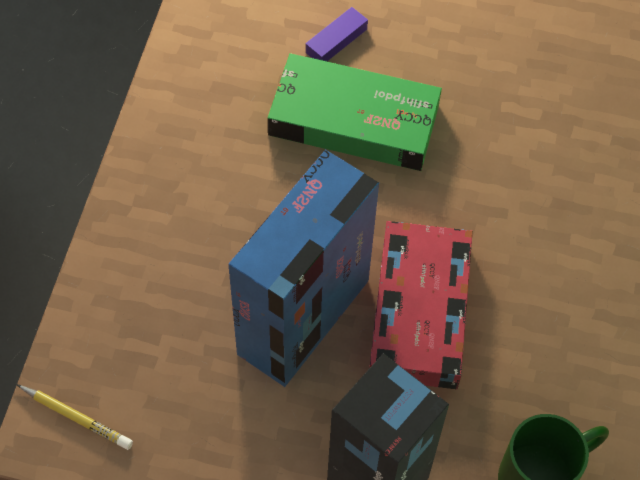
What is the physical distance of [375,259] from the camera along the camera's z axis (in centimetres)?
145.2

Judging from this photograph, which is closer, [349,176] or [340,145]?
[349,176]

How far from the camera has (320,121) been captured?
58.74 inches

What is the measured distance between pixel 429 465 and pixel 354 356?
162mm

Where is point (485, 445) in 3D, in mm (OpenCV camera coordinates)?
(168, 209, 1353)

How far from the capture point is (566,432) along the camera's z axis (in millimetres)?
1293

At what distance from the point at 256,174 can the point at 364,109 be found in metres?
0.142

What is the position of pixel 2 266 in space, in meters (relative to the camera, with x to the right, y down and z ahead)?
(-0.585, 0.049, 2.454)

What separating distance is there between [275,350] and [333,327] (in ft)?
0.388

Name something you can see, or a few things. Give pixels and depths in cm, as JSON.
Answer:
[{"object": "pen", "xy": [78, 417], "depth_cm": 134.8}]

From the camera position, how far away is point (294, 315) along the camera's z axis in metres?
1.257

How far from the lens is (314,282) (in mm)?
1253

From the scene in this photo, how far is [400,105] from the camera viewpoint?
1.504 meters

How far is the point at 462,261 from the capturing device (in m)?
1.411

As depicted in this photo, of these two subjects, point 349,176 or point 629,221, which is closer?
point 349,176

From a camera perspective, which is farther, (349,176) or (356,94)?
(356,94)

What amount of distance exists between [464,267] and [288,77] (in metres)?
0.307

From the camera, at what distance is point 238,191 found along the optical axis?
1.490 m
